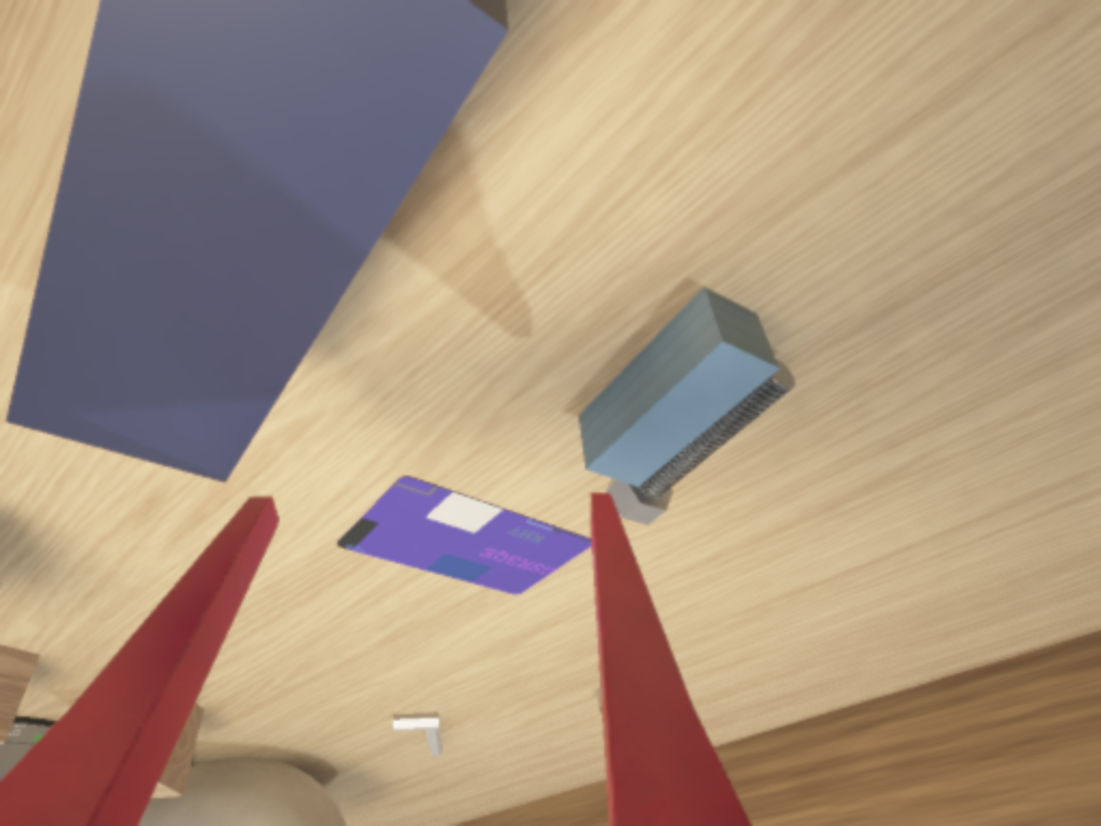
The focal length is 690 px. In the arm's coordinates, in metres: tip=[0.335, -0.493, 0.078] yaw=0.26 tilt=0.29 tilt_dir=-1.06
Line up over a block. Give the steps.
Block: pixel (676, 388)
Spot straight below the gripper: (439, 354)
Error right in the picture ≈ 0.062 m
Error up in the picture ≈ 0.003 m
Picture right, in the arm's axes = (cos(yaw), sin(yaw)) = (cos(0.26), sin(0.26)) = (0.966, 0.257)
Picture up, in the arm's axes = (-sin(yaw), cos(yaw)) = (-0.257, 0.966)
Move = error right × picture right + error up × picture up = 0.062 × (0.966, 0.257) + 0.003 × (-0.257, 0.966) = (0.059, 0.019) m
Target = tip + move = (0.335, -0.493) + (0.059, 0.019) = (0.394, -0.474) m
Length of the move = √(0.059² + 0.019²) = 0.062 m
Lined up before moving (within 0.02 m)? 0.062 ≥ 0.02, so no
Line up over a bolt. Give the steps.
Bolt: pixel (656, 487)
Spot straight below the gripper: (439, 354)
Error right in the picture ≈ 0.063 m
Error up in the picture ≈ -0.051 m
Picture right, in the arm's axes = (cos(yaw), sin(yaw)) = (cos(0.26), sin(0.26)) = (0.966, 0.257)
Picture up, in the arm's axes = (-sin(yaw), cos(yaw)) = (-0.257, 0.966)
Move = error right × picture right + error up × picture up = 0.063 × (0.966, 0.257) + (-0.051) × (-0.257, 0.966) = (0.074, -0.033) m
Target = tip + move = (0.335, -0.493) + (0.074, -0.033) = (0.409, -0.526) m
Length of the move = √(0.074² + (-0.033)²) = 0.081 m
Lined up before moving (within 0.02 m)? 0.081 ≥ 0.02, so no
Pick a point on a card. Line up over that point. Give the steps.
Card: pixel (461, 536)
Spot straight below the gripper: (439, 354)
Error right in the picture ≈ -0.005 m (measured in the arm's xy plane; from this camera angle, the point appears right of the landing spot)
Error up in the picture ≈ -0.096 m
Picture right, in the arm's axes = (cos(yaw), sin(yaw)) = (cos(0.26), sin(0.26)) = (0.966, 0.257)
Picture up, in the arm's axes = (-sin(yaw), cos(yaw)) = (-0.257, 0.966)
Move = error right × picture right + error up × picture up = -0.005 × (0.966, 0.257) + (-0.096) × (-0.257, 0.966) = (0.020, -0.094) m
Target = tip + move = (0.335, -0.493) + (0.020, -0.094) = (0.355, -0.587) m
Length of the move = √(0.020² + (-0.094)²) = 0.096 m
Lined up before moving (within 0.02 m)? 0.096 ≥ 0.02, so no
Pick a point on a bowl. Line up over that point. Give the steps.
Bowl: pixel (246, 796)
Spot straight below the gripper: (439, 354)
Error right in the picture ≈ -0.161 m
Error up in the picture ≈ -0.331 m
Picture right, in the arm's axes = (cos(yaw), sin(yaw)) = (cos(0.26), sin(0.26)) = (0.966, 0.257)
Picture up, in the arm's axes = (-sin(yaw), cos(yaw)) = (-0.257, 0.966)
Move = error right × picture right + error up × picture up = -0.161 × (0.966, 0.257) + (-0.331) × (-0.257, 0.966) = (-0.070, -0.361) m
Target = tip + move = (0.335, -0.493) + (-0.070, -0.361) = (0.265, -0.854) m
Length of the move = √((-0.070)² + (-0.361)²) = 0.368 m
Lined up before moving (within 0.02 m)? 0.368 ≥ 0.02, so no
